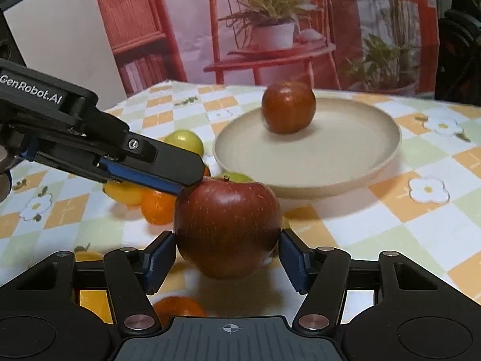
At what distance from the camera does the yellow-green fruit at x=127, y=193 appear? 26.8 cm.
For a 6.2 cm opening, is the dark red apple at x=226, y=222 narrow enough? Yes.
Roughly how far is the dark red apple at x=226, y=222 from the yellow-green fruit at x=127, y=193 in the actual scene? About 17.3 cm, straight-line.
